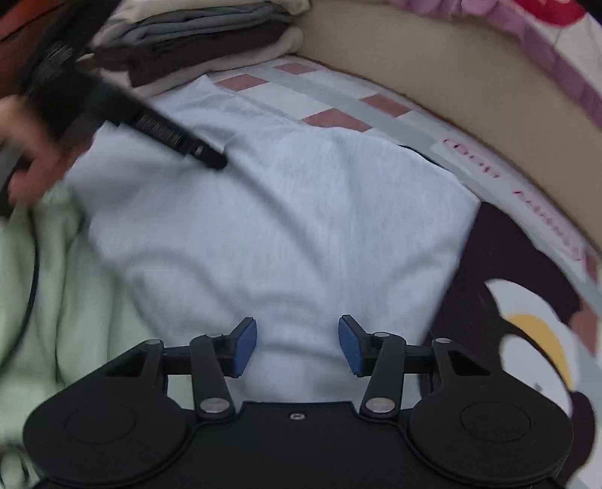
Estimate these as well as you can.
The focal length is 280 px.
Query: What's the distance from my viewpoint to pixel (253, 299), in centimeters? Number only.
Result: 17.0
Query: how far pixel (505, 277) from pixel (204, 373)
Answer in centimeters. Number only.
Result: 26.6
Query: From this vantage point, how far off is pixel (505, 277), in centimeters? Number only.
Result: 21.5
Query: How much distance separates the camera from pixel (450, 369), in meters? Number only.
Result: 0.068
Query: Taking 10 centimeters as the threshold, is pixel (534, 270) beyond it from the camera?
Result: Yes
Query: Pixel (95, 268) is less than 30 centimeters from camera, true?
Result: Yes
